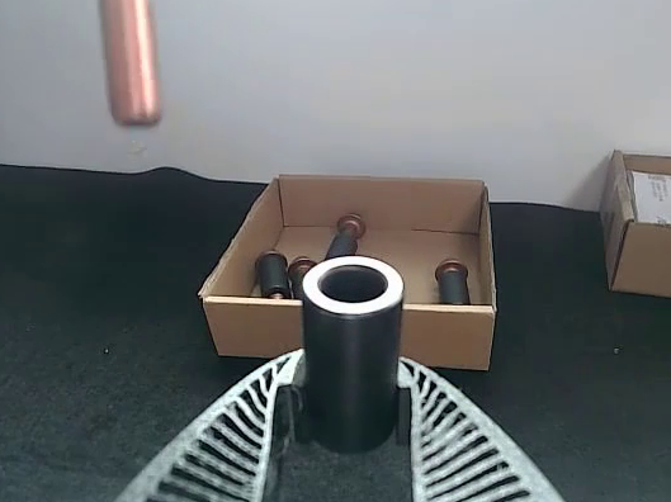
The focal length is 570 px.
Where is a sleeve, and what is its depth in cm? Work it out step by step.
Location: (351, 321)
Edges: (303, 339), (400, 339)
Span in pixels = 400 - 303 = 97 px
Real span ≈ 1.8 cm
Distance = focal length · real span / span in pixels = 570 · 1.8 / 97 = 10.6 cm
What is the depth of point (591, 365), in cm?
32.4
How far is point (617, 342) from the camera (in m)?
0.337
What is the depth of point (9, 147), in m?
0.545
